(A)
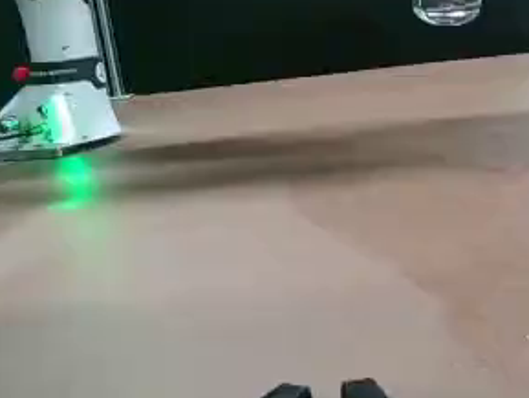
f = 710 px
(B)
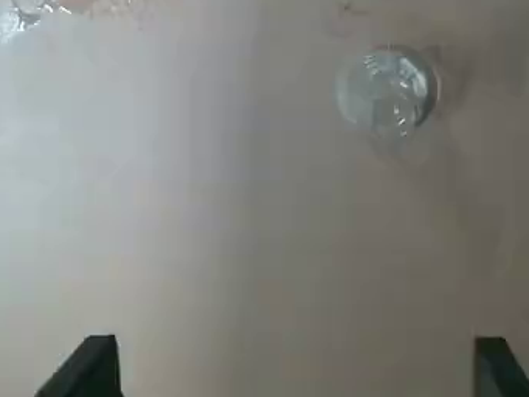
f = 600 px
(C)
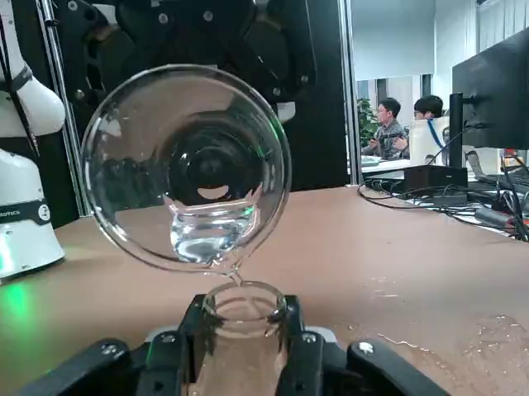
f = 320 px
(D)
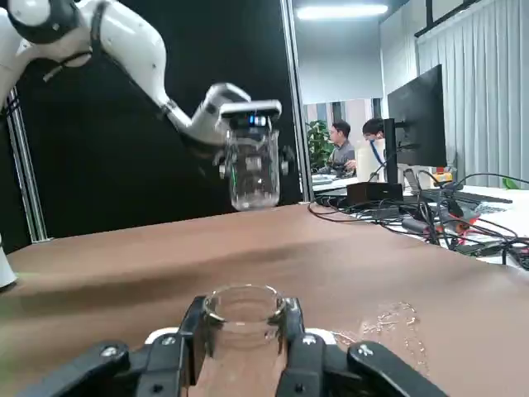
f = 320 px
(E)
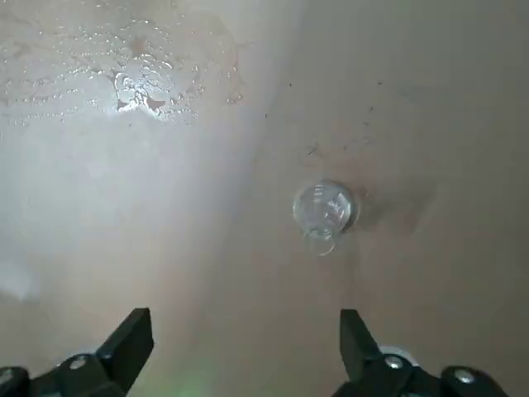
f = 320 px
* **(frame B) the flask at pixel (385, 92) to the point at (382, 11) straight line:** 0.078 metres
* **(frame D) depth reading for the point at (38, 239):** 1.303 metres
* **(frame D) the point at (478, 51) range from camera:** 4.000 metres
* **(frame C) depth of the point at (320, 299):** 0.445 metres
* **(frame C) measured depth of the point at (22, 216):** 0.655 metres
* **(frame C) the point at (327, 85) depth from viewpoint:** 1.337 metres
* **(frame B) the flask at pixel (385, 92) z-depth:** 0.570 metres
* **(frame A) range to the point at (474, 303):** 0.475 metres
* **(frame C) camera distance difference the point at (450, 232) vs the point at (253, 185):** 0.486 metres
